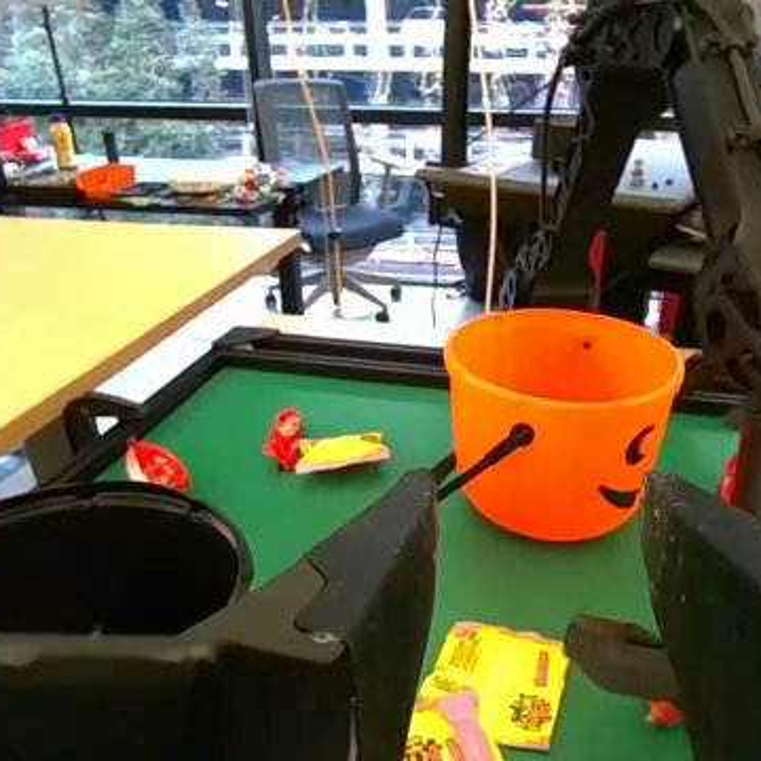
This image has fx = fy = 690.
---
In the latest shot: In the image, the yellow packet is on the right.
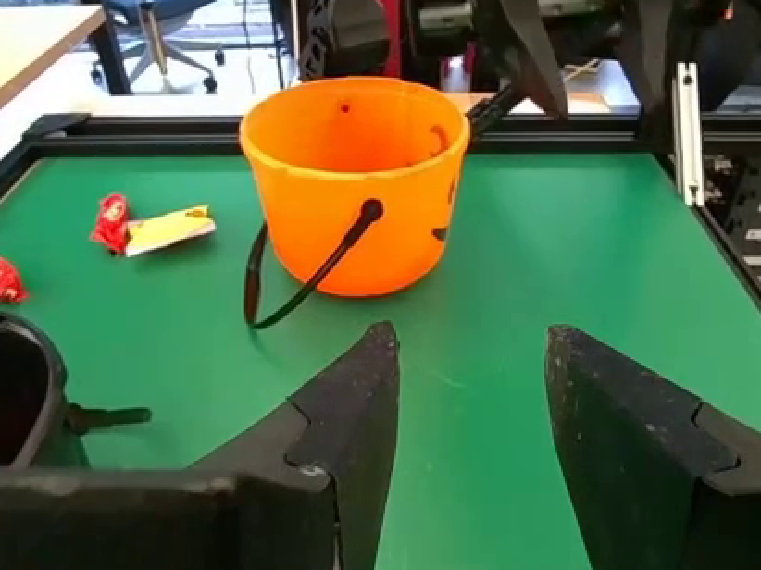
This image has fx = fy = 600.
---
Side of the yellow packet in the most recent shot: left.
